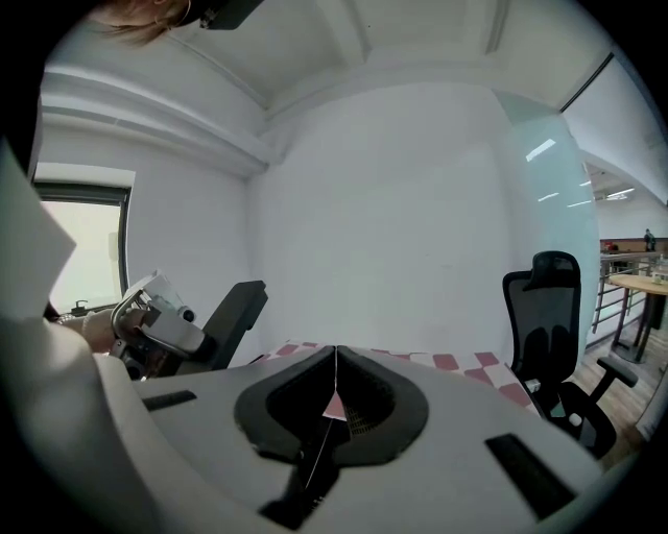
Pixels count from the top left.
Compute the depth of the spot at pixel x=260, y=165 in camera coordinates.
I'd estimate 125.5 centimetres.

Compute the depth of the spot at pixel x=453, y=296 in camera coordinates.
I'd estimate 82.7 centimetres.

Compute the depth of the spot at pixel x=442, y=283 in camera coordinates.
I'd estimate 84.8 centimetres.

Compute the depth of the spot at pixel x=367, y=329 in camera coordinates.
I'd estimate 106.5 centimetres.

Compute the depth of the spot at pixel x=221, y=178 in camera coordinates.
I'd estimate 116.2 centimetres.

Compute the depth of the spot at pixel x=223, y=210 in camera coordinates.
I'd estimate 121.7 centimetres.

